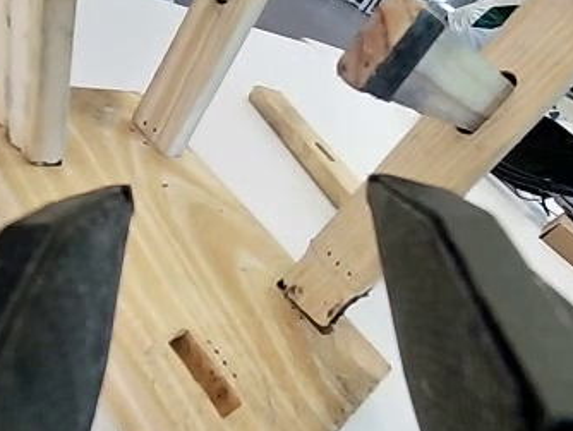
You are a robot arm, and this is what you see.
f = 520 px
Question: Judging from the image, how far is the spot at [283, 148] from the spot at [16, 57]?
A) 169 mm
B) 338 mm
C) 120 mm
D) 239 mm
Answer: B

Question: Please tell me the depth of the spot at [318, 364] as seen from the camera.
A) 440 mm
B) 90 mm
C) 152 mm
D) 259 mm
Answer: D

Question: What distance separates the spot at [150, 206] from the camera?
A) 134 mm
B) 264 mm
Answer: B

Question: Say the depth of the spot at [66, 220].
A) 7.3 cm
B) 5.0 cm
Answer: A

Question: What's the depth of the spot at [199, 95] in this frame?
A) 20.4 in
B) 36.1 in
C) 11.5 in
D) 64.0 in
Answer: C

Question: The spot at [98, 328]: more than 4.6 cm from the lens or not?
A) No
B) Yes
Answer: B

